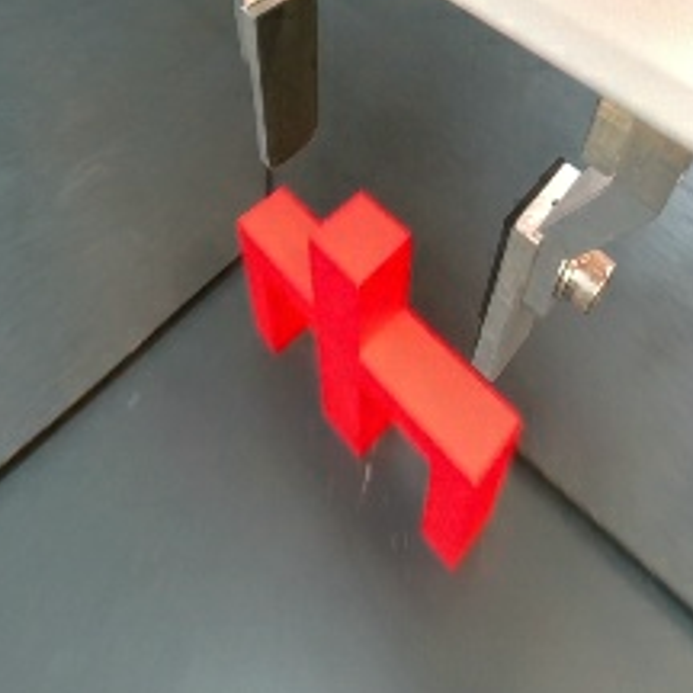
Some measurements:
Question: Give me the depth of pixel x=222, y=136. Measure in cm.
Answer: 32.8 centimetres from the camera.

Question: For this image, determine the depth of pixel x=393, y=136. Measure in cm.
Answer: It's 30.0 centimetres away.

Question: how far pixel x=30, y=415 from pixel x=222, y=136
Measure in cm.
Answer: roughly 16.9 centimetres

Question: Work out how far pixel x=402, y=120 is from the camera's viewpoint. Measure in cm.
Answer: 29.4 centimetres, roughly.

